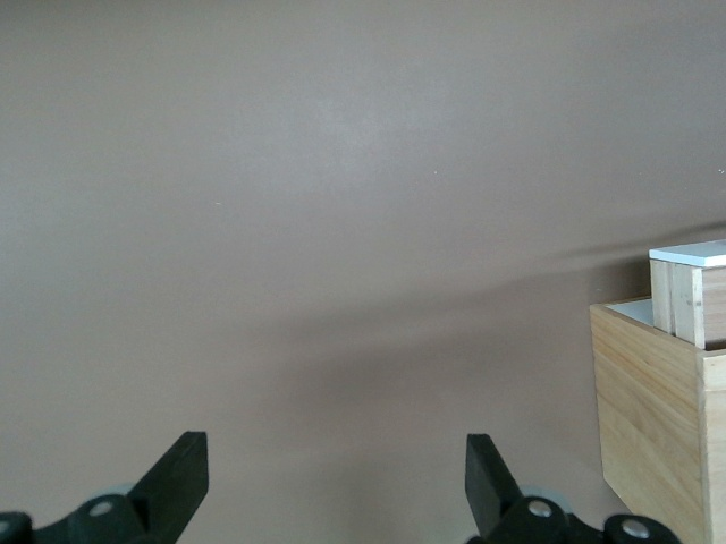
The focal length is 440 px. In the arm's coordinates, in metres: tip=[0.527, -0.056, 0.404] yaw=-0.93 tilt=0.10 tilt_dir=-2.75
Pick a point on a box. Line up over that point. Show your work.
Box: pixel (661, 385)
Where the gripper would land: (366, 265)
Offset right in the image ≈ 0.302 m
Offset up in the image ≈ -0.107 m
Image right, in the arm's axes = (cos(yaw), sin(yaw)) = (cos(-0.93), sin(-0.93)) = (0.598, -0.802)
Image up, in the arm's axes = (-sin(yaw), cos(yaw)) = (0.802, 0.598)
Move = offset right × image right + offset up × image up = 0.302 × (0.598, -0.802) + (-0.107) × (0.802, 0.598) = (0.095, -0.306) m
Goal = tip + move = (0.527, -0.056) + (0.095, -0.306) = (0.622, -0.362) m
Distance to move = √(0.095² + (-0.306)²) = 0.320 m
Already lined up (within 0.02 m)? 0.320 ≥ 0.02, so no
